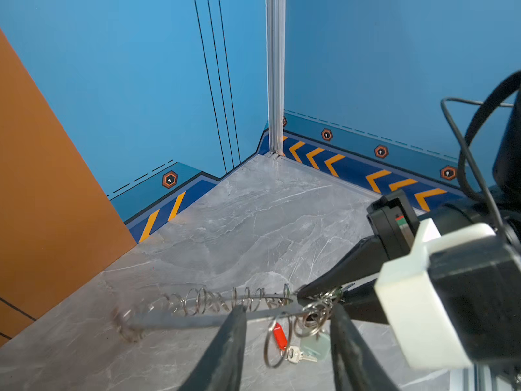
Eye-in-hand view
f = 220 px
9.8 centimeters forward along the gripper axis — would that still leave it short of the red-tagged key at (x=279, y=334)? Answer in JSON.
Answer:
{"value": true}
In the left-right direction, how far is the red-tagged key at (x=279, y=334) from the fingers (centimetres)? Answer in JSON. Count right as positive.
Answer:
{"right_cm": -1.2}
In the end effector frame, what up/down move lines me up with the red-tagged key at (x=279, y=334) (centimetres)? Answer in JSON. Positive means down.
Answer:
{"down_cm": 32.8}
